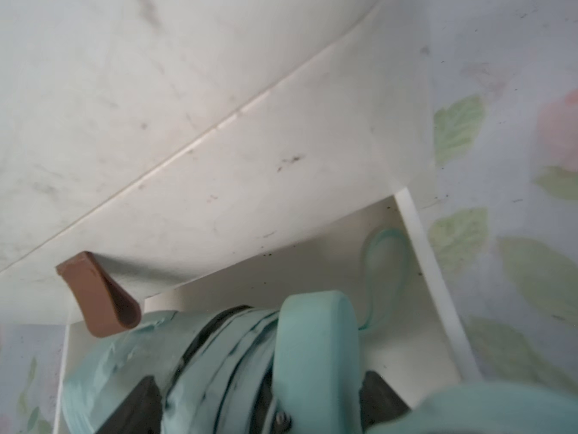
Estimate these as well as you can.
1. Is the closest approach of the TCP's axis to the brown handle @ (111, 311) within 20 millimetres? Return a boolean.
false
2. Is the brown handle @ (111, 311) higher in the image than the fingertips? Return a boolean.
true
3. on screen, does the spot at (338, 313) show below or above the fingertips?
above
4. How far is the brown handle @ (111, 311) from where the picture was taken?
112 millimetres
